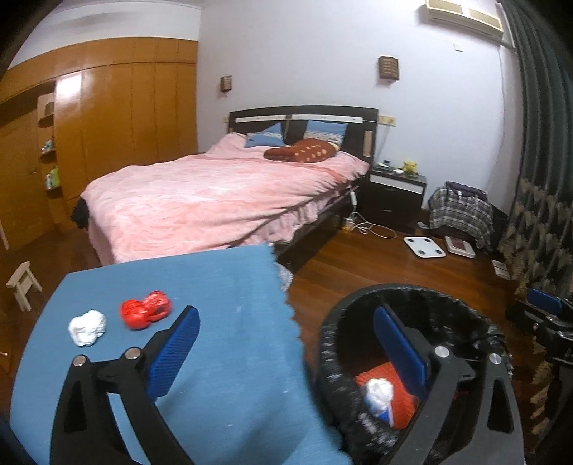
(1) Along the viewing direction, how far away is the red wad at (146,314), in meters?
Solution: The red wad at (146,314) sits about 0.286 m away.
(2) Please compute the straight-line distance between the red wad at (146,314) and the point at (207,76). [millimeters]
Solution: I get 3625 mm.
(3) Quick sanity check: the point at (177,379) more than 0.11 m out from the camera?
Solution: Yes
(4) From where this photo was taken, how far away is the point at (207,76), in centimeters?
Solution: Its depth is about 249.0 cm.
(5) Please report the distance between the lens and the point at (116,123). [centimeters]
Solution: 189.6 cm or so.
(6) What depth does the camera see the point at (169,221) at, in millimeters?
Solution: 625 mm, roughly.
